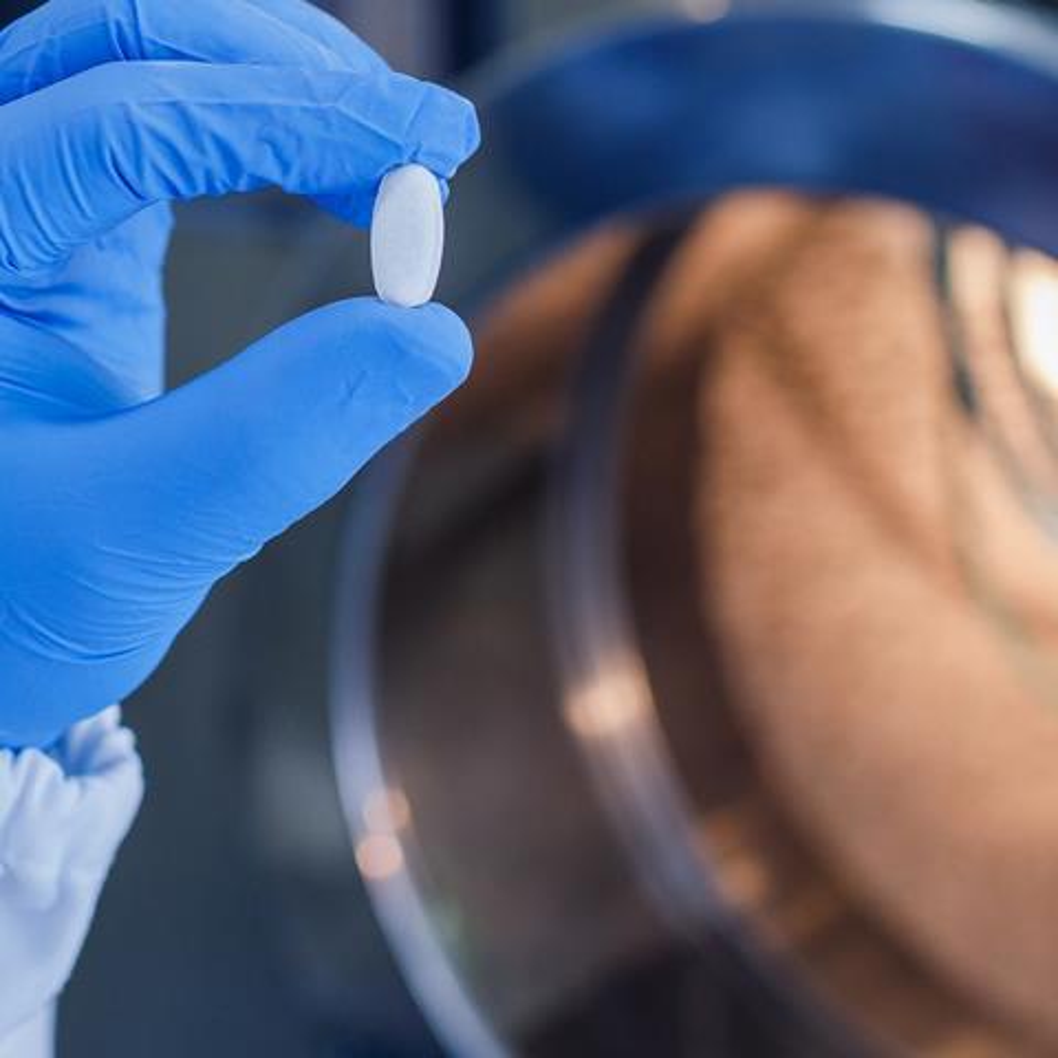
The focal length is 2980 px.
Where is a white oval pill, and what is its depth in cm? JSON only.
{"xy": [408, 236], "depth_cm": 40.1}
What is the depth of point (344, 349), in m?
0.390
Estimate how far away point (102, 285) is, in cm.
43.8
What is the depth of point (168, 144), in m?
0.392
